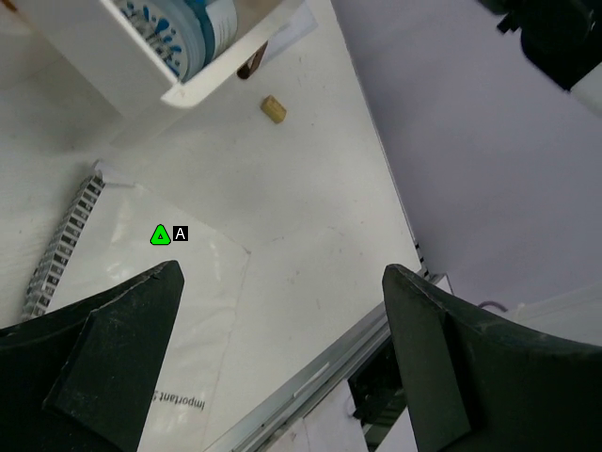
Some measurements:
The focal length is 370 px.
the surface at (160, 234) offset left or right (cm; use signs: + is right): -11.6
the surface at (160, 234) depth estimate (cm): 33.3
